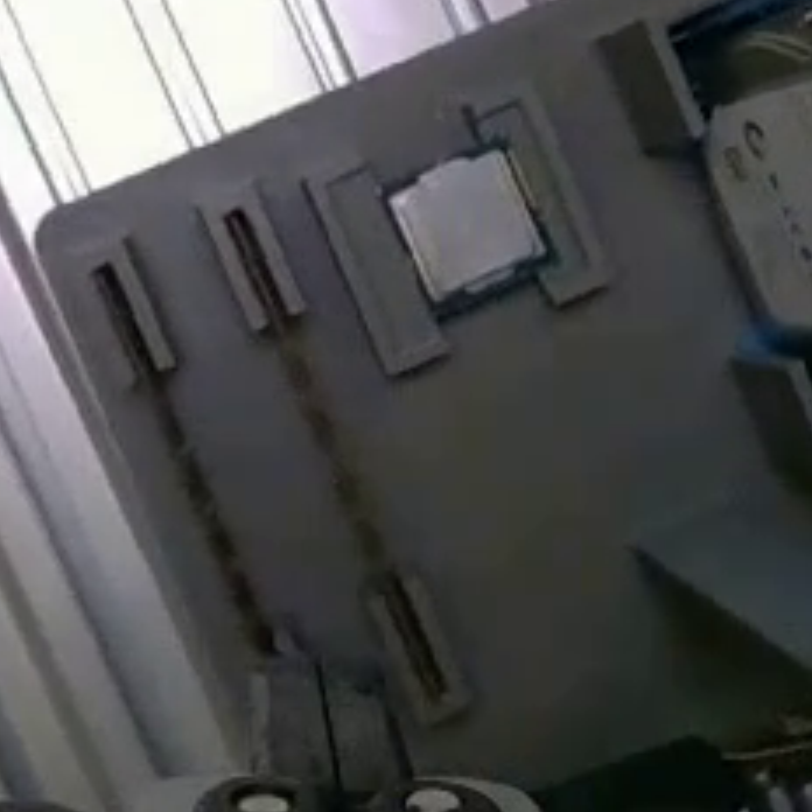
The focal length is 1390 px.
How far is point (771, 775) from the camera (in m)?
0.318
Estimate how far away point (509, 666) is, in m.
0.371
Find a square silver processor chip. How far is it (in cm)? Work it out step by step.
Position in the image: (463, 215)
Edge pixels: (441, 163), (493, 285)
Span in pixels = √((493 - 441)² + (285 - 163)²) = 133 px
Actual span ≈ 3.5 cm
Distance = focal length · actual span / span in pixels = 1390 · 3.5 / 133 = 36.6 cm
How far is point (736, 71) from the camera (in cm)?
32.1
